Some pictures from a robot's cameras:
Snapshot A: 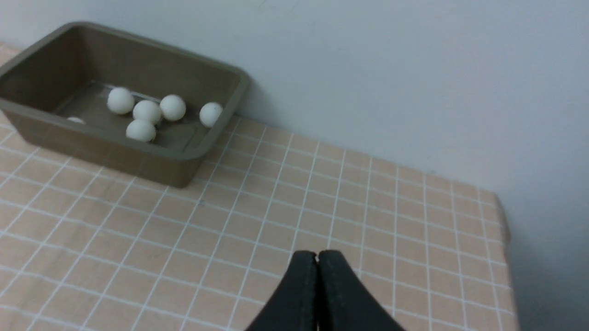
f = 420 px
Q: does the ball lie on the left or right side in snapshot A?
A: left
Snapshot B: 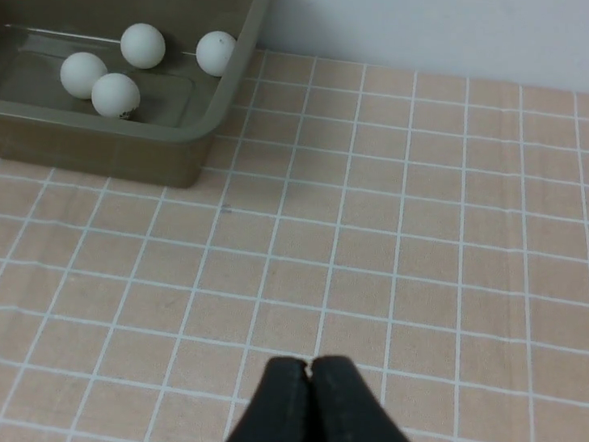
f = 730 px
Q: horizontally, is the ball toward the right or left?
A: left
